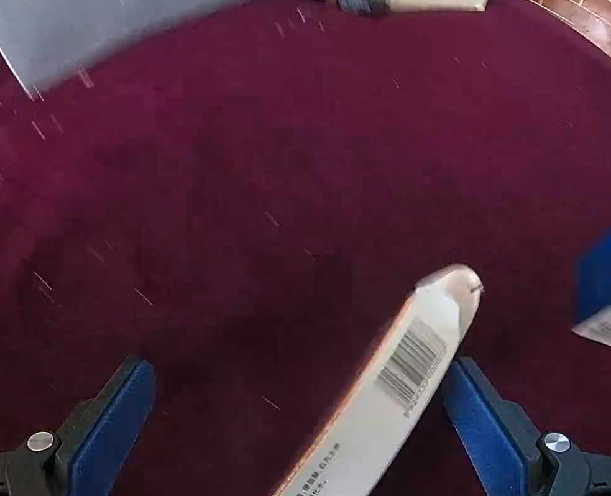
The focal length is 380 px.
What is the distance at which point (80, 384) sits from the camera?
0.380ft

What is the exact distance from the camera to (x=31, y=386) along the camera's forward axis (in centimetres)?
11.4

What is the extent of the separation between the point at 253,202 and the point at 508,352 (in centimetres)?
11.6

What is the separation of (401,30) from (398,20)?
1.6 cm

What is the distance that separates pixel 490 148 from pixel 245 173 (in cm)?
12.2

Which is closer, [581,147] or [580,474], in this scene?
[580,474]

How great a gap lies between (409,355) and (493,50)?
0.799ft

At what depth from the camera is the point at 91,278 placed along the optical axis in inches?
5.41

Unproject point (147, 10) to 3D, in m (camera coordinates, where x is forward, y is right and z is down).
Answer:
(0.206, -0.105, -0.162)

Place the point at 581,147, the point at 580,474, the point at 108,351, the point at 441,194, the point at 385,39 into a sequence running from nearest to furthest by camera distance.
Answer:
the point at 580,474 → the point at 108,351 → the point at 441,194 → the point at 581,147 → the point at 385,39

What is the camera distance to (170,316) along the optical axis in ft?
0.43

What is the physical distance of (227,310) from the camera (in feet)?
0.43

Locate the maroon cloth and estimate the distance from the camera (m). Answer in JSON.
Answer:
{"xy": [293, 185], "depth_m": 0.159}

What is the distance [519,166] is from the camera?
16.8 cm

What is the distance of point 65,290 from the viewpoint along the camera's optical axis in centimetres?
13.5

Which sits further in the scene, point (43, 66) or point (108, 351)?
point (43, 66)

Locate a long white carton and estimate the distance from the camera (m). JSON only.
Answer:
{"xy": [355, 447], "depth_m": 0.080}

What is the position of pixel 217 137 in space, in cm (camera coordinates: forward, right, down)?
(17.5, -4.2, -5.4)

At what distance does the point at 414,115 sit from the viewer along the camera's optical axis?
0.601 feet
